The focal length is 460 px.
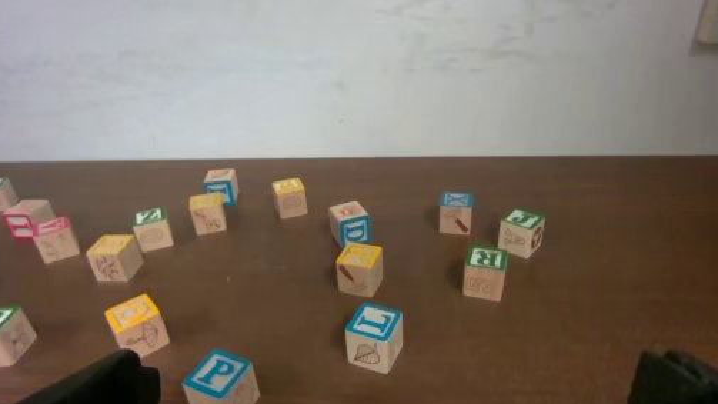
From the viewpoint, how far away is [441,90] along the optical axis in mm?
601

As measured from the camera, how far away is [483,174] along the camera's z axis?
58.2 centimetres

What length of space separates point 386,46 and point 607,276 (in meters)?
0.367

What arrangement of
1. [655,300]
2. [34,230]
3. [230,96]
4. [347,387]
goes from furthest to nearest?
[230,96] > [34,230] > [655,300] > [347,387]

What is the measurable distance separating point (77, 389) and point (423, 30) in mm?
562

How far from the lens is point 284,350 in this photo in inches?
13.11

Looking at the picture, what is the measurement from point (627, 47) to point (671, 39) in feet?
0.166

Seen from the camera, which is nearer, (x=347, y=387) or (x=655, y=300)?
(x=347, y=387)

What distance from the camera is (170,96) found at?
63.4cm

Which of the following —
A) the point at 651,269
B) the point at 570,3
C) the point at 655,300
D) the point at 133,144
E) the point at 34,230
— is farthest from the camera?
the point at 133,144

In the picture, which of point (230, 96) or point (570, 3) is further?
point (230, 96)

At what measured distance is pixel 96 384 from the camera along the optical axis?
76 mm

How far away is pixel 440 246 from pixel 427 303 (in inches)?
3.37

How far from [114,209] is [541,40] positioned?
54.9cm

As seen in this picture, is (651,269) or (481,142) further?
(481,142)

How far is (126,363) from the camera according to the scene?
0.276 ft

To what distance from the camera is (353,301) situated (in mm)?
378

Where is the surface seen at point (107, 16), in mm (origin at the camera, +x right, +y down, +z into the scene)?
(-315, -233, 589)

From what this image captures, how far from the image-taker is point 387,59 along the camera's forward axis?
58.7cm

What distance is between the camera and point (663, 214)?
47.6cm

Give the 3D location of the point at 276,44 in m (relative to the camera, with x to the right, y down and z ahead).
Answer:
(-0.104, -0.198, 0.589)

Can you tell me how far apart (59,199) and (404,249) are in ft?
1.443

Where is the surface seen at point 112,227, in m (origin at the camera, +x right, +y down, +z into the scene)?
(-0.270, 0.028, 0.511)
